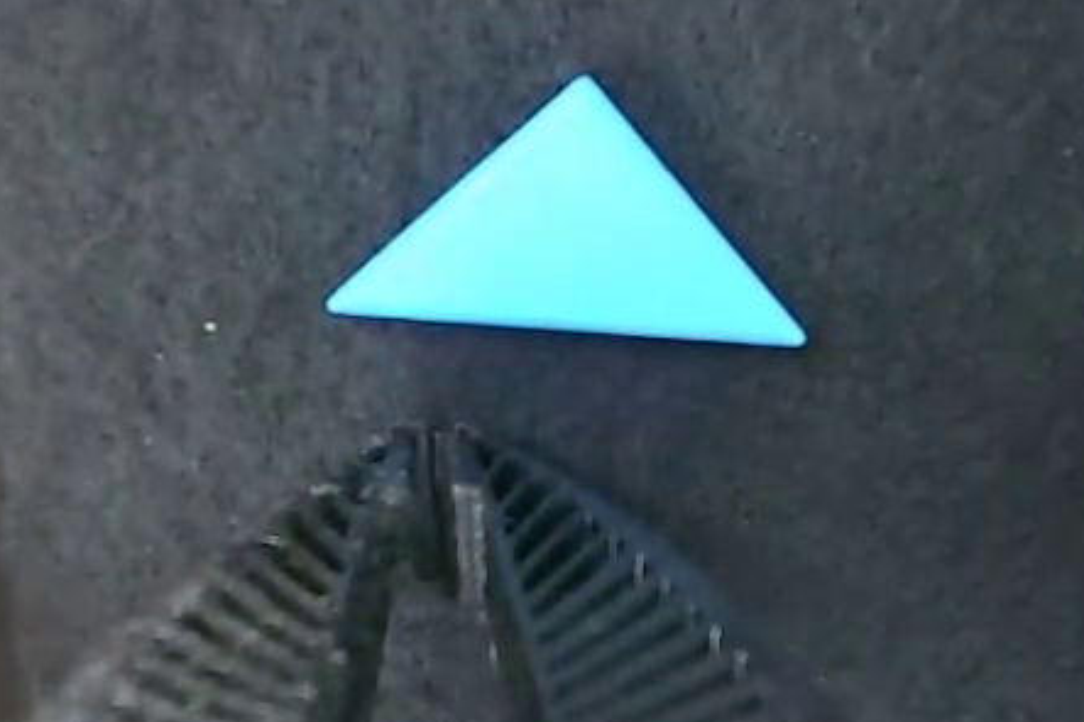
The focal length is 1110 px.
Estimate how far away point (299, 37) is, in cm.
11.3
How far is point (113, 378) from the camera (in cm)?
12.2
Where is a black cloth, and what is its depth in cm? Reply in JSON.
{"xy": [955, 15], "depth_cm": 11.1}
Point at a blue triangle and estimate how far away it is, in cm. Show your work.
Pixel: (568, 231)
Endpoints: (565, 328), (583, 77)
Apparent size = sqrt((583 - 565)**2 + (328 - 77)**2) = 252 px
Actual size ~ 2.4 cm
Distance from the camera = focal length * actual size / apparent size = 1110 * 2.4 / 252 = 10.6 cm
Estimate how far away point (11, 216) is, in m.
0.118
